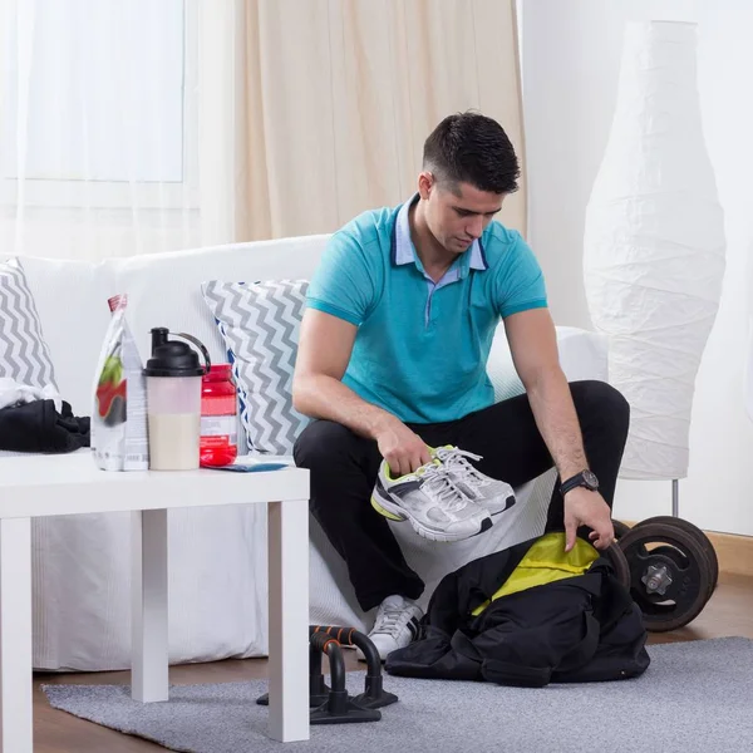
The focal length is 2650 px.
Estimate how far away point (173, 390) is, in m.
4.17
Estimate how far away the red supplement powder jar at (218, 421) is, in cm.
424.3
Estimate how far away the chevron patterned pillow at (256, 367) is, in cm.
542.6
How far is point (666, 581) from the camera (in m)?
5.33
